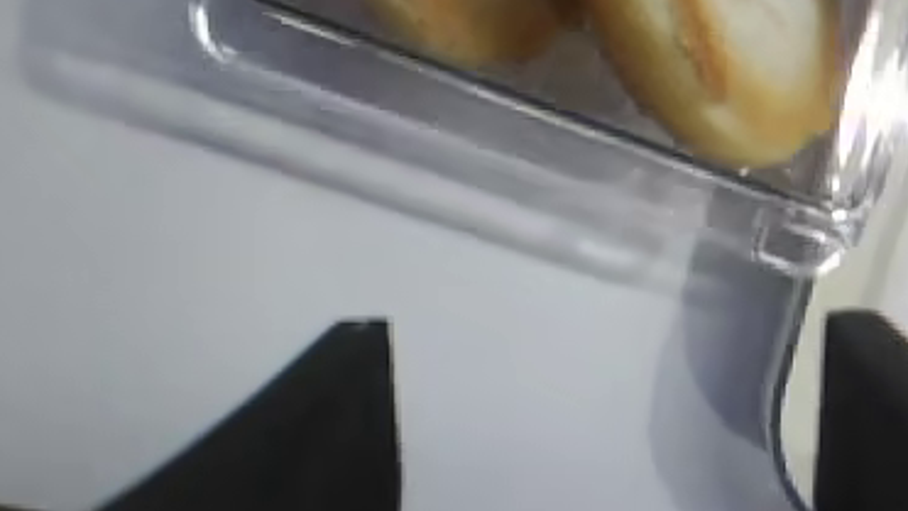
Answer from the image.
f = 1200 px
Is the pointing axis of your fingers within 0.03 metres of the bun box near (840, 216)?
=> Nope.
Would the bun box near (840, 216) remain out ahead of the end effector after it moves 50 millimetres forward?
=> Yep.
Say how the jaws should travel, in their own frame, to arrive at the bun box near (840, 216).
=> Right 0.049 metres, then down 0.026 metres, then forward 0.118 metres.
